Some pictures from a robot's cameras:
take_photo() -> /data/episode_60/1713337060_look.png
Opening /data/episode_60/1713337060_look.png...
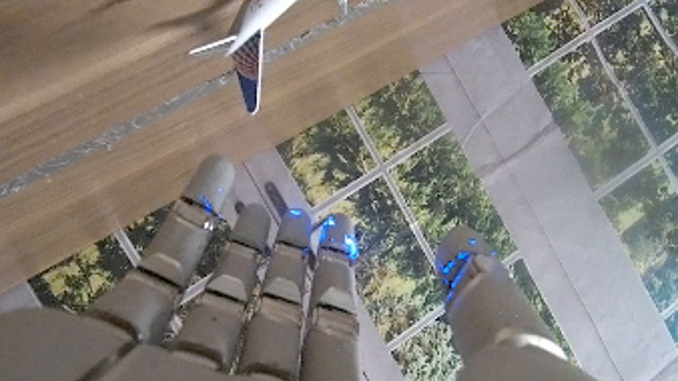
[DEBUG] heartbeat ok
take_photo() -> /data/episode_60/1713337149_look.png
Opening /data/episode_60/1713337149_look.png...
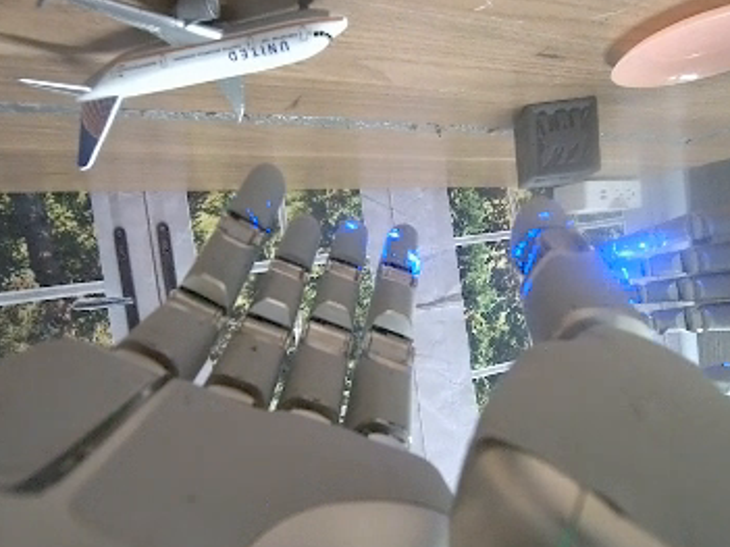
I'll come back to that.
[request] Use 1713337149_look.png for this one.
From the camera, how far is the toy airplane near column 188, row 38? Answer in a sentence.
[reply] I'd estimate 7.9 in.
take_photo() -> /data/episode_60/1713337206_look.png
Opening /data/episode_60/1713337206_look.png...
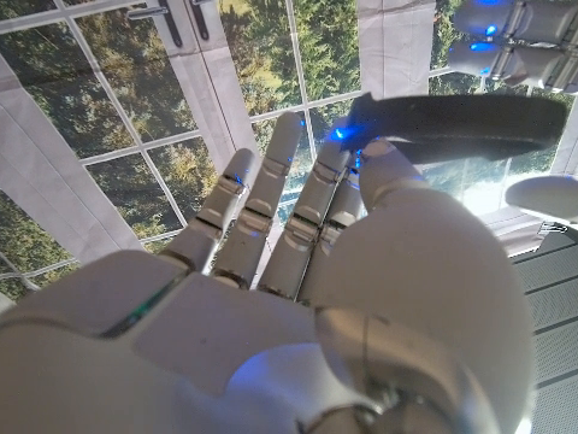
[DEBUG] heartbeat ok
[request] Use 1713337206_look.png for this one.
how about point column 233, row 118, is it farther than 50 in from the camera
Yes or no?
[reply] No.
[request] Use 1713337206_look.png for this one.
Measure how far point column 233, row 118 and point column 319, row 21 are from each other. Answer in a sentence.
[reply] That's roughly 8.7 in.
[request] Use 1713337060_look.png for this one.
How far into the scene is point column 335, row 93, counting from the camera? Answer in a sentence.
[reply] That's 21.0 in.
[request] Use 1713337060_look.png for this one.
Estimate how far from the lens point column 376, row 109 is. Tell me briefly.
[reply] Maybe 24.9 in.
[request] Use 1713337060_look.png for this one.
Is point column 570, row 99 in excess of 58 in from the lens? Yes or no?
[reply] No.
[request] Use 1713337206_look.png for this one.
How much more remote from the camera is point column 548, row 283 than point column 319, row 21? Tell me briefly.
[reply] By about 39.0 in.
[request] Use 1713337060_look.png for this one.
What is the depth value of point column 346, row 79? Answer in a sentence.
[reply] The depth is 19.8 in.
